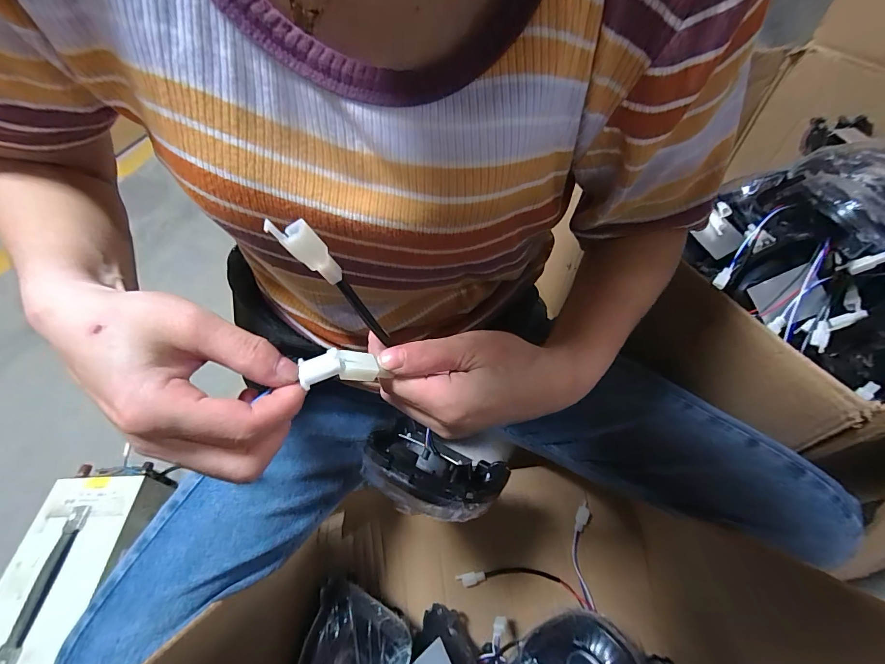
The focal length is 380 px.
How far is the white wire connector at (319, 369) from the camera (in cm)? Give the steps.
Opposite edges: (298, 378), (341, 361)
Physical size ~ 2.2 cm
Size in pixels = sqrt((341 - 298)**2 + (378 - 361)**2) = 46 px
Distance from the camera = focal length * physical size / size in pixels = 380 * 2.2 / 46 = 18.2 cm
